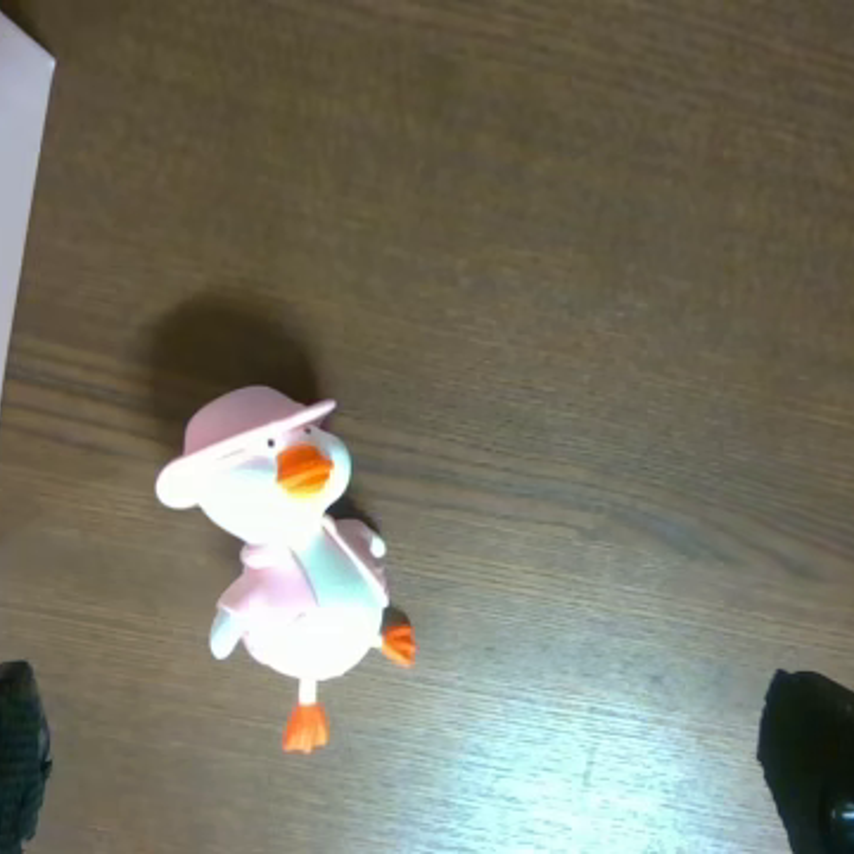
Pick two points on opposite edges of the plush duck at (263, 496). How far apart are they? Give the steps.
Physical size: about 10.2 cm
Opposite edges: (229, 395), (325, 678)
Apparent size = sqrt((325 - 229)^2 + (678 - 395)^2) = 299 px
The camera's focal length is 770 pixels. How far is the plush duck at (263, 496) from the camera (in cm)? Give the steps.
Distance = focal length * physical size / apparent size = 770 * 10.2 / 299 = 26.3 cm
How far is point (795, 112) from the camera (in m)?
0.30
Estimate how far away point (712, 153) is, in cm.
29.7
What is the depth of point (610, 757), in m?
0.33
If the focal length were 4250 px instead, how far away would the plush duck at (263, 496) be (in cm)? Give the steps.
Distance = focal length * physical size / apparent size = 4250 * 10.2 / 299 = 145.0 cm
